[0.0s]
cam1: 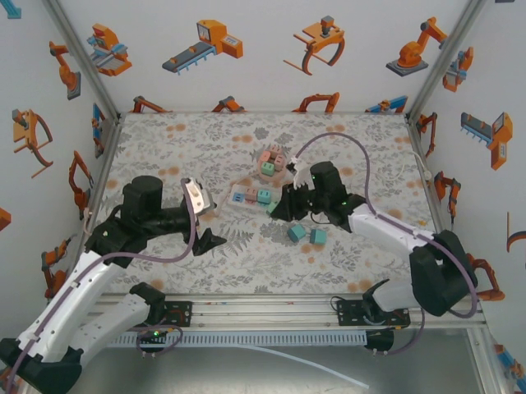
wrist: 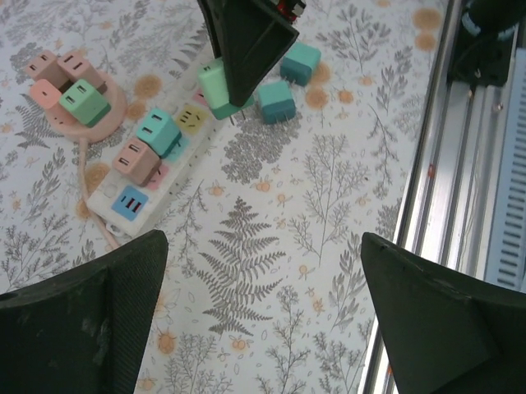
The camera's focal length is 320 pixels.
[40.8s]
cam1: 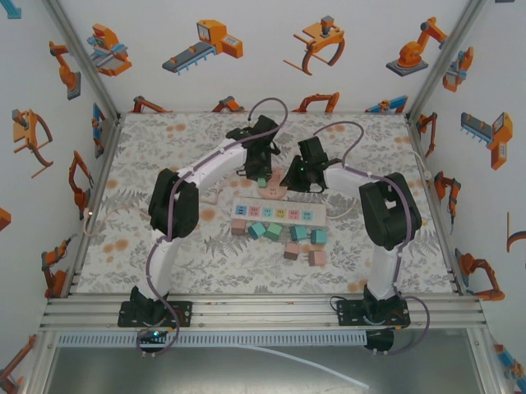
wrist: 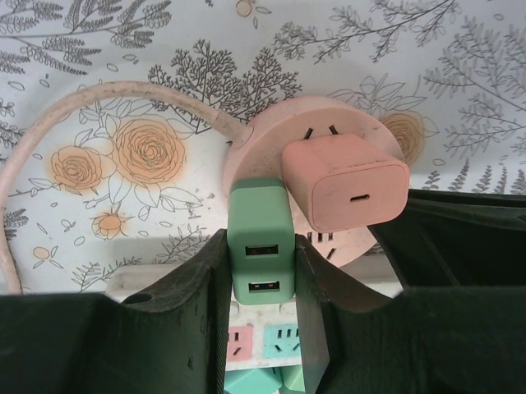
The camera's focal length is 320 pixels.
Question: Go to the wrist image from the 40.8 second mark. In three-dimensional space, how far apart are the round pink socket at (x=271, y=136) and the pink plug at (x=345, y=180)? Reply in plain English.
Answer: approx 4.7 cm

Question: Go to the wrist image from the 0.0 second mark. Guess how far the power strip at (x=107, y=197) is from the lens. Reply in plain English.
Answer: 38.1 cm or so.

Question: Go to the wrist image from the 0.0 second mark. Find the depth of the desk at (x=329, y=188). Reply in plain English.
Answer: About 39.4 cm from the camera.

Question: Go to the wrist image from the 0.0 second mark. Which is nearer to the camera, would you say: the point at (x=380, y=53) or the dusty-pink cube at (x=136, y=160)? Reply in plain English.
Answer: The nearer one is the dusty-pink cube at (x=136, y=160).

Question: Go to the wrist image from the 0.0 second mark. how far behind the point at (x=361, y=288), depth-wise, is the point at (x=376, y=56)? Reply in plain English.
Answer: 8.6 cm behind.

